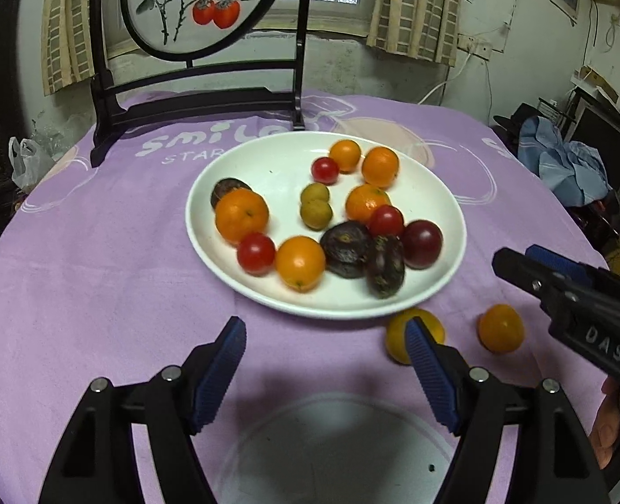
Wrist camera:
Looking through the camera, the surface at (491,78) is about 0.84 m away.
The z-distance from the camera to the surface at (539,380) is 0.15 m.
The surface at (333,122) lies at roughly 0.40 m from the camera.
